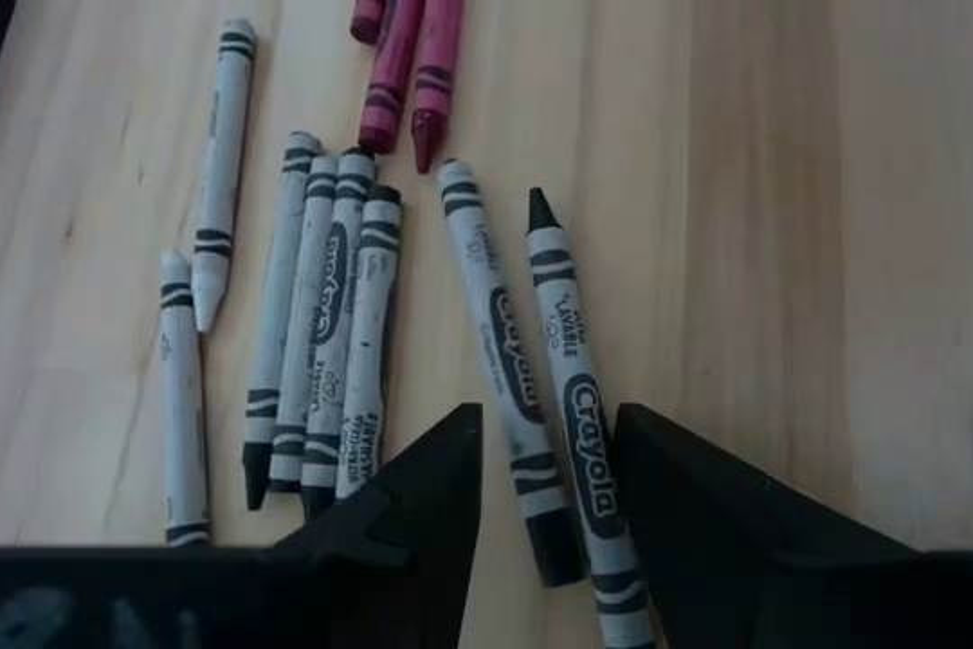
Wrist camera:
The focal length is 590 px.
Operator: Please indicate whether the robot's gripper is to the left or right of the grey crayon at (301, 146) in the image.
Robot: right
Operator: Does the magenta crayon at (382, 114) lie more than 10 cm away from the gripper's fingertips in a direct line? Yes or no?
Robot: no
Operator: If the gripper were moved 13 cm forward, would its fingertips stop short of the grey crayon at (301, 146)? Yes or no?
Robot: no
